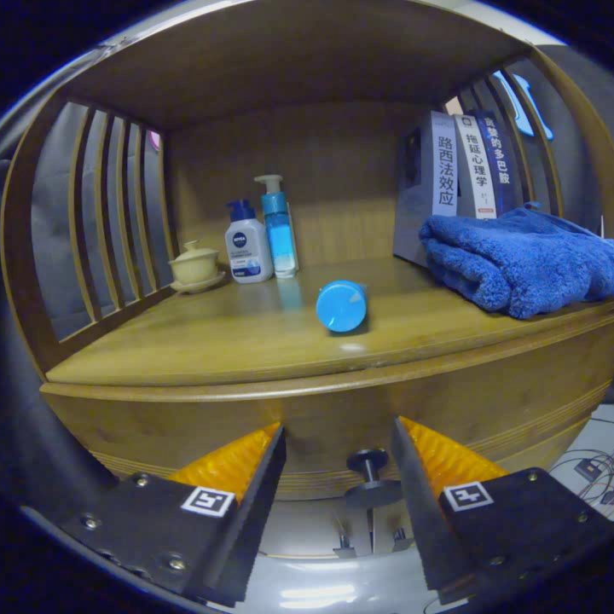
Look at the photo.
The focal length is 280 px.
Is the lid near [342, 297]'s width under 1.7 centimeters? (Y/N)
N

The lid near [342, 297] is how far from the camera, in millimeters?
Estimated at 172 millimeters.

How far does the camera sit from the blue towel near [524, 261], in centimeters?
Approximately 15.1 centimeters.

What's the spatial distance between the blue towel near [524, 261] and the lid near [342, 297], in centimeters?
Best guess: 12.4 centimeters.

